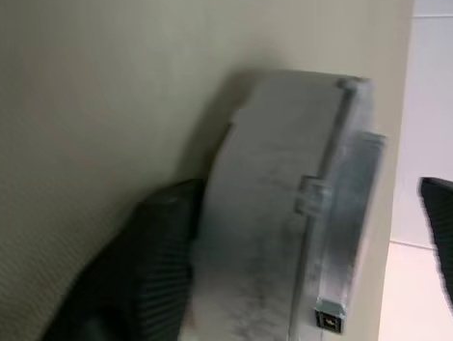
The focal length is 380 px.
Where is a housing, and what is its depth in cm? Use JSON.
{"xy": [289, 243], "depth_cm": 8.1}
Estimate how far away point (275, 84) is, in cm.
10.8
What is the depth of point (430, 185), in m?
0.098
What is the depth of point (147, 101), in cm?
8.4
